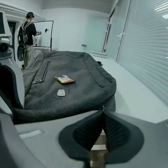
line length the spot at pixel 74,26 to the bag at 71,88: 3267 millimetres
the bag at 71,88 depth (from camera): 196 millimetres
distance from the spot at pixel 59,94 to the spot at pixel 73,65: 195 millimetres
distance from camera to the spot at pixel 83,76: 259 millimetres
the spot at pixel 156,101 to the spot at pixel 111,97 straight line: 254 millimetres
farther from camera (the spot at pixel 73,65 vs the spot at pixel 111,97): the spot at pixel 73,65
the spot at pixel 74,26 vs the spot at pixel 59,94 farther: the spot at pixel 74,26
